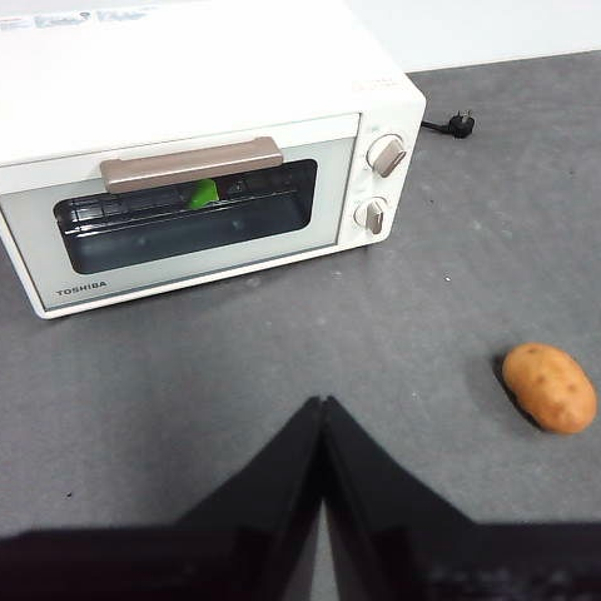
Input: How far in front of the end effector tip, along its axis, is the brown potato? Answer in a sentence.
Output: Measured along the approach axis, the fingertips are short of the brown potato by 342 millimeters.
Input: Please say if the brown potato is on the left or right of the tool. Answer in a sentence.
Output: In this image, the brown potato sits on the gripper's right.
Input: Can you tell me the distance from the gripper's fingers to the eggplant? Answer in a sentence.
Output: The eggplant sits 402 millimeters from the gripper's fingertips.
